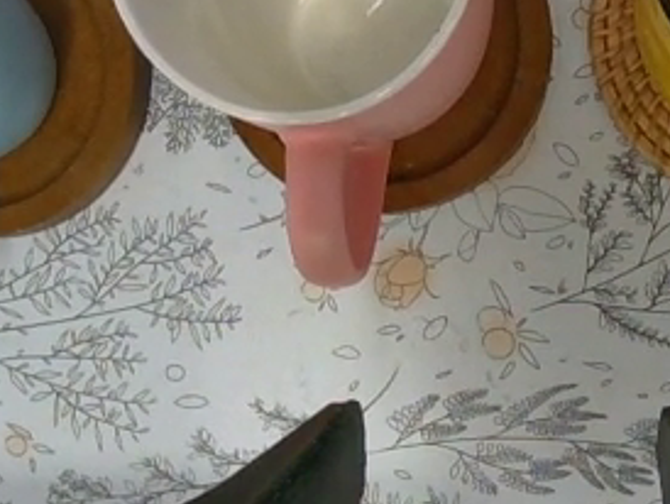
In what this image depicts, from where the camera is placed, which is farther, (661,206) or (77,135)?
(77,135)

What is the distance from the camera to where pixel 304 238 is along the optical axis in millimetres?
224

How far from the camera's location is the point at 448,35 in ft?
0.670

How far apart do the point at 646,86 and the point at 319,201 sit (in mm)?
129

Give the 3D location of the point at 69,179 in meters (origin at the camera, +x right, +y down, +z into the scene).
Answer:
(-0.084, -0.023, 0.332)

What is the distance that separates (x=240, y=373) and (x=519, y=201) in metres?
0.109

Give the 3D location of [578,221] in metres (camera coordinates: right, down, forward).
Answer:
(0.079, -0.010, 0.303)

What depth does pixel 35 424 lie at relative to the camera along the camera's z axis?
0.347 m

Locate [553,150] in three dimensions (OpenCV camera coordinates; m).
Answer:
(0.071, -0.033, 0.305)

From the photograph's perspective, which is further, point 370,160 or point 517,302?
point 517,302

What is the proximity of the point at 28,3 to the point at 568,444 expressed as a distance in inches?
8.74

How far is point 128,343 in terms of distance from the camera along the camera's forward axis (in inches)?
13.36

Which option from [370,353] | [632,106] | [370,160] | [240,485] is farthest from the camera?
[370,353]

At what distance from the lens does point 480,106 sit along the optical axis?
301 mm

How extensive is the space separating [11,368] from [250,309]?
0.284ft

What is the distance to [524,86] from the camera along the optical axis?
299 mm

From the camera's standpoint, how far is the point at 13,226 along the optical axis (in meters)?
0.337

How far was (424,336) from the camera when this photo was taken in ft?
1.034

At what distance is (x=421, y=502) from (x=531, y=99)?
13.7 centimetres

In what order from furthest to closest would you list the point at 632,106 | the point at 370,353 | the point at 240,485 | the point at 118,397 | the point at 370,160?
the point at 118,397
the point at 370,353
the point at 632,106
the point at 370,160
the point at 240,485

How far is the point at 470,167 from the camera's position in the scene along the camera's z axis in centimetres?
30.2

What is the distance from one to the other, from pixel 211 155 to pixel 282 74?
48mm
